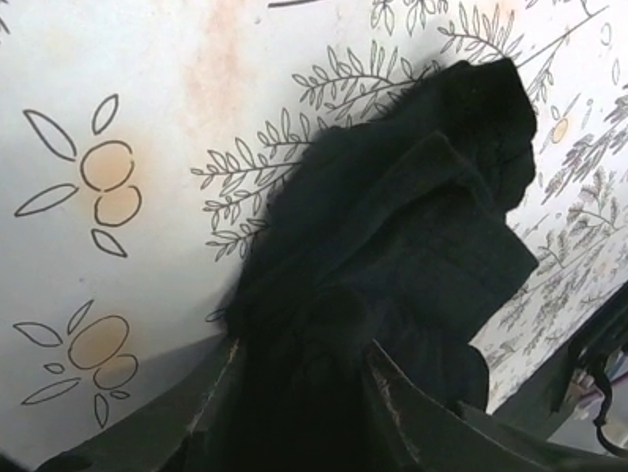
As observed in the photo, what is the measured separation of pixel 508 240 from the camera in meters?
0.164

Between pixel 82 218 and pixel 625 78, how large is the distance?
0.707 ft

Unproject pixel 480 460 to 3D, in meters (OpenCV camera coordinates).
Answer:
(0.020, 0.027, 0.074)

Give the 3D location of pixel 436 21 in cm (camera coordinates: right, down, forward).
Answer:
(2.8, -4.9, 14.7)

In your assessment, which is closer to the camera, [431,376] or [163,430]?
[163,430]

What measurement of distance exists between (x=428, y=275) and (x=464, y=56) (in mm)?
57

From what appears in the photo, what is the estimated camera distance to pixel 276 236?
13.7 cm

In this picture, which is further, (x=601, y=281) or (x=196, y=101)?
(x=601, y=281)

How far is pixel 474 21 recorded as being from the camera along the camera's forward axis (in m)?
0.156

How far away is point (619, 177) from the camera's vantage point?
28.9 centimetres

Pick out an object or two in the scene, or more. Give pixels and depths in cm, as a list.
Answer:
- dark fabric (395, 223): 14.1 cm

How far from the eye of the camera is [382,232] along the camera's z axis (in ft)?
0.462

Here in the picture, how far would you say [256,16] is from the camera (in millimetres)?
111

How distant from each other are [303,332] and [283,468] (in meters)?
0.029

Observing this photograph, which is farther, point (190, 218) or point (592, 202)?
point (592, 202)

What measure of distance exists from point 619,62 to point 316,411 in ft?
0.586

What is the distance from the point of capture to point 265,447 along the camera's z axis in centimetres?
12.9

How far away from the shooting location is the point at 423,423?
89 mm
